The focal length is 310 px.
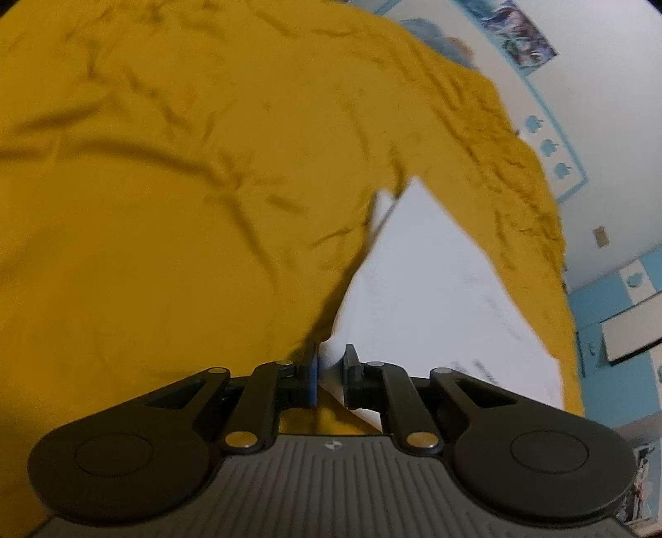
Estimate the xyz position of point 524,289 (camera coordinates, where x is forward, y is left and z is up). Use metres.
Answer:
(0.565, -0.411, -0.025)

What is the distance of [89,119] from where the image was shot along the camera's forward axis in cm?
12.9

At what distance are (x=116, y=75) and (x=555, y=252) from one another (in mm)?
1702

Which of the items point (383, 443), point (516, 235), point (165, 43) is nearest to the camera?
point (383, 443)

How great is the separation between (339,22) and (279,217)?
69.0 centimetres

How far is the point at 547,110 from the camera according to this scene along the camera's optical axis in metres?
1.285

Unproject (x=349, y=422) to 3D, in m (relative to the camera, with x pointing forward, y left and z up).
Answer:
(0.160, -0.011, -0.081)

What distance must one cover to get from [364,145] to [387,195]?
8.0 cm

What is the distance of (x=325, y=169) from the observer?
26.6 centimetres

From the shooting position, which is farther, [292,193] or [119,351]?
[292,193]

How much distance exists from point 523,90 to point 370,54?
128.0cm

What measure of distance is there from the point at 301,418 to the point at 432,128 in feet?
2.325

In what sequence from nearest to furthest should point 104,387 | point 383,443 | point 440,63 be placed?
point 383,443 → point 104,387 → point 440,63

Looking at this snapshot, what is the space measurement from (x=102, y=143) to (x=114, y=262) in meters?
0.080

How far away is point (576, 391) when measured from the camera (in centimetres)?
64.5

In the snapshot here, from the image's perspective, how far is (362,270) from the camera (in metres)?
0.221

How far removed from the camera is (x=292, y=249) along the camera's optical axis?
202 mm

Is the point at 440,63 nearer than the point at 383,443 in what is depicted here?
No

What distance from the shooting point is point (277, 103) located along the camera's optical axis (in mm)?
265

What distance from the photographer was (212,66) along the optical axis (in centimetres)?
22.5

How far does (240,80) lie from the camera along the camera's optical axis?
24.4 centimetres

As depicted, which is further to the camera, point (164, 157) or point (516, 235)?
point (516, 235)

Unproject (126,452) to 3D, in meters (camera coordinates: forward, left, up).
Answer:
(0.048, 0.044, -0.038)
